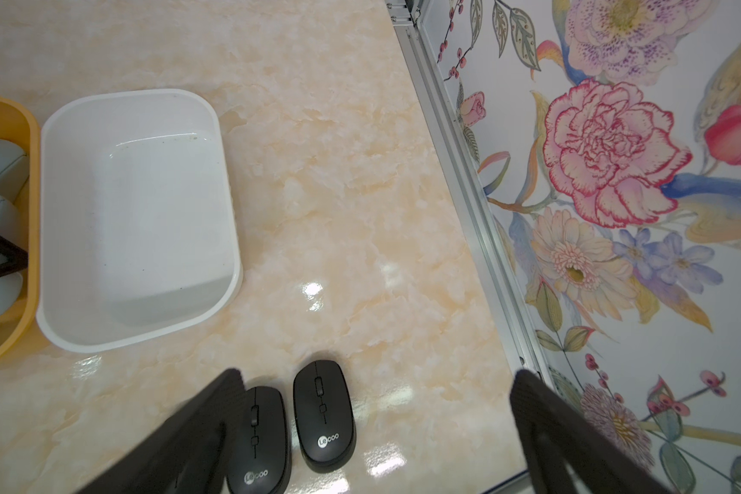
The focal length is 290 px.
The forward offset of the black mouse at (323, 409) from the gripper's fingertips along the gripper's pointing direction is 12.2 cm.
To face the black mouse at (323, 409) head-on, the hand should translate 5.8 cm to the left and 20.0 cm down.
